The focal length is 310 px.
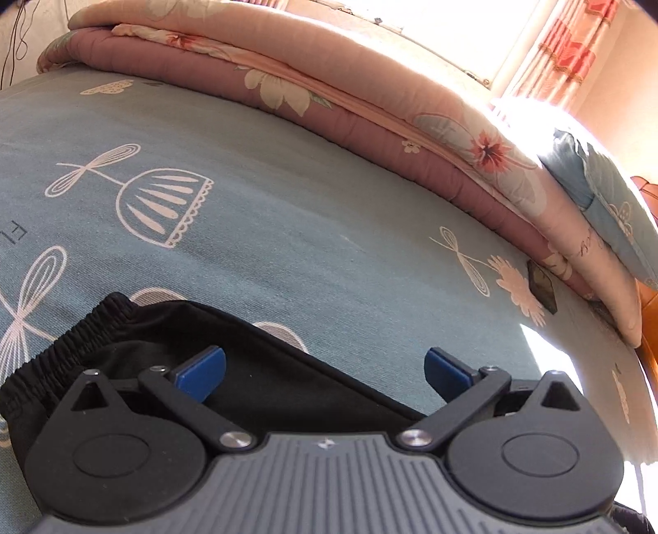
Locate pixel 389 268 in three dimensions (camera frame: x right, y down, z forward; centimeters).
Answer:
(6.4, -0.9, 30.1)

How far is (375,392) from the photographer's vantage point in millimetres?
184

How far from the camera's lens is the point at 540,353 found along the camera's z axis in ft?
1.059

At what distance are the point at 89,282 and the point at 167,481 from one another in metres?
0.173

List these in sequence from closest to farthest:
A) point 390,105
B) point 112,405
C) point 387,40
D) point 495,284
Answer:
point 112,405
point 495,284
point 390,105
point 387,40

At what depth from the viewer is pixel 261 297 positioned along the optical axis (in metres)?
0.214

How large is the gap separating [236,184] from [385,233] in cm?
17.4

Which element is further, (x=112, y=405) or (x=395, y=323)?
(x=395, y=323)

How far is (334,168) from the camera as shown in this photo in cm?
41.8

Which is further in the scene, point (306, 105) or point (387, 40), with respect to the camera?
point (387, 40)

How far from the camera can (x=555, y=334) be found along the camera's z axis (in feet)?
1.259

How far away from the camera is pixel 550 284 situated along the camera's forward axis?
524 mm

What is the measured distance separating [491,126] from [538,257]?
31.4cm

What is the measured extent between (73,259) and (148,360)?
0.348 feet

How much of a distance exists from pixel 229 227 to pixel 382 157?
13.86 inches

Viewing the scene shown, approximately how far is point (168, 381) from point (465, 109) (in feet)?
1.795

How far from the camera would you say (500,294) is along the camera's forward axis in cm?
37.2

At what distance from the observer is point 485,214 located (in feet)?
1.726

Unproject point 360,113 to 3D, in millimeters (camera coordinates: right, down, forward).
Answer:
(59, -278, 466)

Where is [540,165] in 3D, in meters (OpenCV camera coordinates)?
(0.417, -0.216, 0.460)

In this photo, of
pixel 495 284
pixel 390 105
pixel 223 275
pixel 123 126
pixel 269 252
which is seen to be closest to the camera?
pixel 223 275

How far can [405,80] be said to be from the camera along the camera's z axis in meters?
0.417

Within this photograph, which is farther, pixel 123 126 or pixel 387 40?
pixel 387 40
